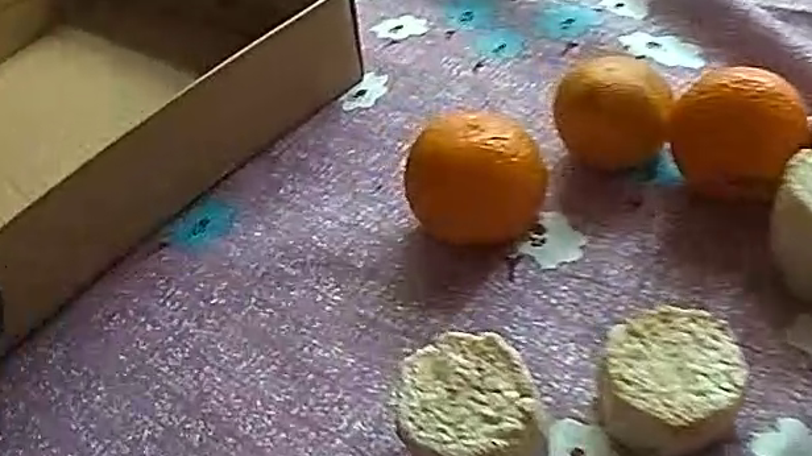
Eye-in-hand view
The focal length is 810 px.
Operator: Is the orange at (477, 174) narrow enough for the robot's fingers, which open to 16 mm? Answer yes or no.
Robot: no
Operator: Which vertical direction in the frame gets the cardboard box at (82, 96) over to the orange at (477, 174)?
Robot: down
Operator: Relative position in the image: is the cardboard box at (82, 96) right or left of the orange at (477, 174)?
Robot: left
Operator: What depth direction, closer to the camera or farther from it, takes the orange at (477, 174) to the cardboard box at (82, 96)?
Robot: farther
